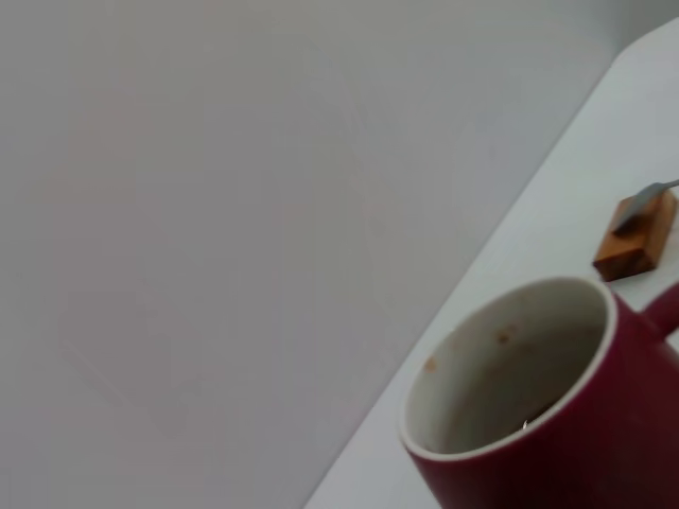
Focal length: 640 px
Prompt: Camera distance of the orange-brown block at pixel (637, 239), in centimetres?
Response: 35.2

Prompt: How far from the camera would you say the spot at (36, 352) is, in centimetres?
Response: 34.0

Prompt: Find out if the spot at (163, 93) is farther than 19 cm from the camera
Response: Yes.

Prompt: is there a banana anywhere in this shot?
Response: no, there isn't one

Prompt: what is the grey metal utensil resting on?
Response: a small brown block

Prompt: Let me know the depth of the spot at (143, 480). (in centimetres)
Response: 36.7

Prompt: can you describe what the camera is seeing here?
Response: a dark red mug with a pale interior fills the lower right, with a few brownish stains inside it. behind it, a grey metal utensil rests on a small wooden-looking block on a white surface. the rest of the view is mostly a plain grey wall, and the whole picture is tilted.

